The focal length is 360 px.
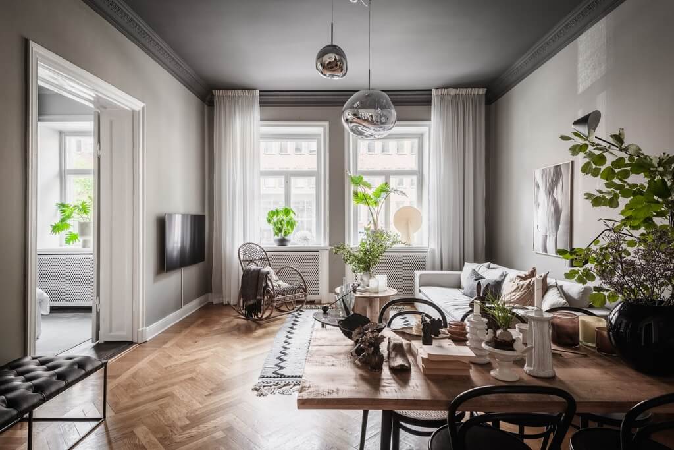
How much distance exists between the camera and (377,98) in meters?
2.35

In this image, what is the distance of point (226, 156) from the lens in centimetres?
540

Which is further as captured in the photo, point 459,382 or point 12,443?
point 12,443

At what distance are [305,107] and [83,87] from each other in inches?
121

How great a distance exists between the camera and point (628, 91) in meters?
2.84

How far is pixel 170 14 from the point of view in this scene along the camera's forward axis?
3441mm

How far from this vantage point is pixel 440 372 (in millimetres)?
1370

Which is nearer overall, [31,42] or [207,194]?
[31,42]

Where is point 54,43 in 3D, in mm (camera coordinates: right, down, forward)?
(-2035, -1308, 2625)

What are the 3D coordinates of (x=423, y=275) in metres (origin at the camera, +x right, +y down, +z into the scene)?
(1.13, 0.66, 4.76)

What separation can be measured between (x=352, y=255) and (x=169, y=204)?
7.47 feet

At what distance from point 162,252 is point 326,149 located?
273 centimetres

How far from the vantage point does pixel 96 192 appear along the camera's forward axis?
12.1 feet

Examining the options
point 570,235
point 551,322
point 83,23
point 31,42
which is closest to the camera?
point 551,322

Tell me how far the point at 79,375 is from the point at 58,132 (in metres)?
4.98

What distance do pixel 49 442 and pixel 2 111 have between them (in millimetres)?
1980

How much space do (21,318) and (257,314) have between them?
7.85ft

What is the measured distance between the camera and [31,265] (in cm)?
244

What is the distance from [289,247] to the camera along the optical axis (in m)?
5.52

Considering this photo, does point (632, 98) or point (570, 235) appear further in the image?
point (570, 235)

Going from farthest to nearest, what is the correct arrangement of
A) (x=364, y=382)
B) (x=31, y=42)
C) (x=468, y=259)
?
(x=468, y=259) → (x=31, y=42) → (x=364, y=382)

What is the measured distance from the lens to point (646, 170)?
1.37 metres

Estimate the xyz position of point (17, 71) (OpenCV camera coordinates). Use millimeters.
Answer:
(-2037, -977, 2324)
